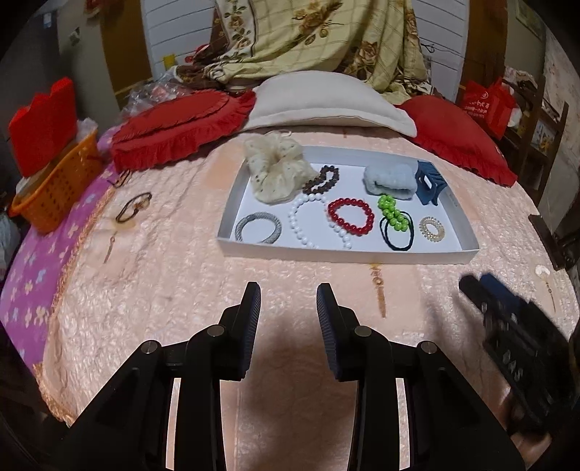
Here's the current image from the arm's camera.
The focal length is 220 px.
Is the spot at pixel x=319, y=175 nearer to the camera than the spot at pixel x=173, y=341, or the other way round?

The spot at pixel x=173, y=341.

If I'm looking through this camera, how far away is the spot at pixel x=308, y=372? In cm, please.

17.5cm.

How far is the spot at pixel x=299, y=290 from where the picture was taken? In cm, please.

22.9cm.

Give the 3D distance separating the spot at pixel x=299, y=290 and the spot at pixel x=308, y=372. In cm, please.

8.6cm.

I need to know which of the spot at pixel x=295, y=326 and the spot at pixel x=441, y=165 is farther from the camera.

The spot at pixel x=441, y=165.

